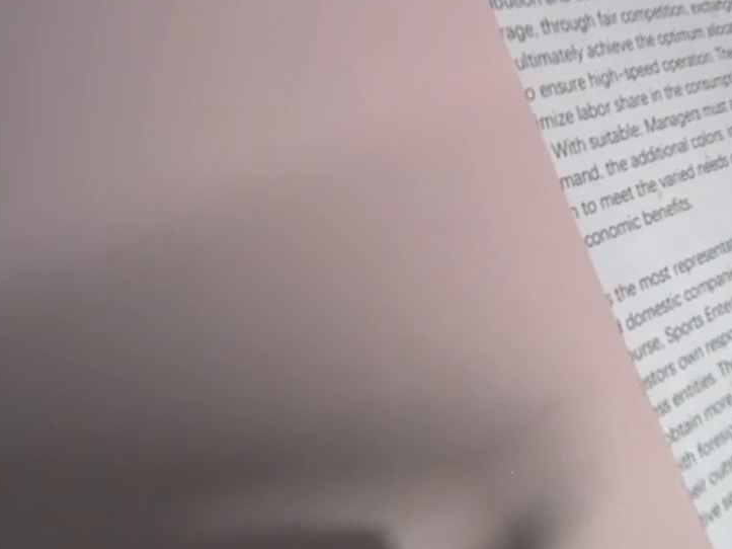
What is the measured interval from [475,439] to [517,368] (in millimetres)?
13

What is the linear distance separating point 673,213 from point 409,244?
58 millimetres

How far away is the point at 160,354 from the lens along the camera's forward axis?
0.10 m

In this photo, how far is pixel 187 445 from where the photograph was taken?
99 mm

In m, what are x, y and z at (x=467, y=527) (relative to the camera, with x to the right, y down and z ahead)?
(0.016, 0.037, 0.108)

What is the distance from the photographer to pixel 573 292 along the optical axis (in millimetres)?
119

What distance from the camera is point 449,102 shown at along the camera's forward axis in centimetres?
11.5

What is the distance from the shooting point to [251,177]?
0.340 ft

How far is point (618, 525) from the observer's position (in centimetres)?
11.6

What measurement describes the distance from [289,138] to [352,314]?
26 millimetres

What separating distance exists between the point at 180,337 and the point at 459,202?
4.4 centimetres

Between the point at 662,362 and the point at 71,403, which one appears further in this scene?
the point at 662,362

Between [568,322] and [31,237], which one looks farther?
[568,322]

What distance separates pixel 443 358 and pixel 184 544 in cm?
4.1

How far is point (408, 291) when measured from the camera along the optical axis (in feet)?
0.36

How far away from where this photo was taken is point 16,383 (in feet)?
0.31

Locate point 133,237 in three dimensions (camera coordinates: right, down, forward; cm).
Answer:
(-2.8, -0.5, 9.9)

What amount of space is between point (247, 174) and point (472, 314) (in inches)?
1.55

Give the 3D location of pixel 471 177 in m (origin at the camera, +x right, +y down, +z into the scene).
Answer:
(0.018, -0.015, 0.114)

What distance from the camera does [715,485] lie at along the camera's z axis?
12.4 centimetres
